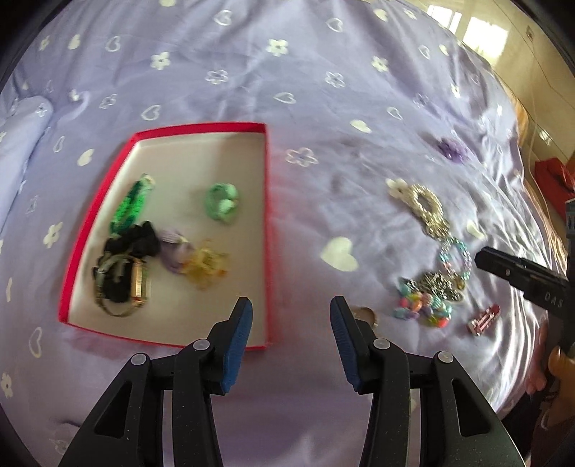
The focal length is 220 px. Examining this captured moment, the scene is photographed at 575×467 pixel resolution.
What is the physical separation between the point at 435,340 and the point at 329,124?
1.099 feet

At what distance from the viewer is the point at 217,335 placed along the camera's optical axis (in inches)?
3.26

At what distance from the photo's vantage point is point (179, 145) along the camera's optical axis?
275 millimetres

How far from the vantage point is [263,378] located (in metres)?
0.146

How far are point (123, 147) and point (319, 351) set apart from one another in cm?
39.0

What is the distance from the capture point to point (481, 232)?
0.261 metres

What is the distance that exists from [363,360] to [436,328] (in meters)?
0.154

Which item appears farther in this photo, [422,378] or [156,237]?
[156,237]

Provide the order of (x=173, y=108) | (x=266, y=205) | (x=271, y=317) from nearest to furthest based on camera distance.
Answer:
(x=271, y=317), (x=266, y=205), (x=173, y=108)

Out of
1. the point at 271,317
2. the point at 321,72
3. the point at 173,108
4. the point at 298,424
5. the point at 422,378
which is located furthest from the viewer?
the point at 321,72

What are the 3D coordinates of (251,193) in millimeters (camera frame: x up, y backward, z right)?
(60, -244, -45)

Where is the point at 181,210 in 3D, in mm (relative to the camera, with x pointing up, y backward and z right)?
(39, -221, -120)

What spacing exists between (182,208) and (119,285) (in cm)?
10.8

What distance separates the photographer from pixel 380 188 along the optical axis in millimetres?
268

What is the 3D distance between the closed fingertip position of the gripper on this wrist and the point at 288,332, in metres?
0.050

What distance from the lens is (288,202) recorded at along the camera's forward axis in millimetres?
240

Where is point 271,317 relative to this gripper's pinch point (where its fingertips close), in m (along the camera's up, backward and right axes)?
(-0.023, -0.043, -0.015)

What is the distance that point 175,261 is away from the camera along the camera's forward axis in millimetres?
182

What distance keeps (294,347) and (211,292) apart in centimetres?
8.4

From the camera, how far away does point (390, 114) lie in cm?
37.9

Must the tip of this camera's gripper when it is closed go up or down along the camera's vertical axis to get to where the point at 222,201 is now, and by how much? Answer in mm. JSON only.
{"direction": "up", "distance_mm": 79}

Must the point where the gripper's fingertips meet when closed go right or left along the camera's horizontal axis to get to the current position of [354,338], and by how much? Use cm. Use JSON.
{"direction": "right", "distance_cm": 2.6}

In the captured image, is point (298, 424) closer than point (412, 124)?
Yes

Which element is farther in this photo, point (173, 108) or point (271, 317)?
point (173, 108)

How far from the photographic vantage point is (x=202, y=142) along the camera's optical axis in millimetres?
282

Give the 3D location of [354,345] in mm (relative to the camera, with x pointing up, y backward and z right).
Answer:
(-38, -78, 25)

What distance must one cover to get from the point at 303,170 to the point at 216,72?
294mm
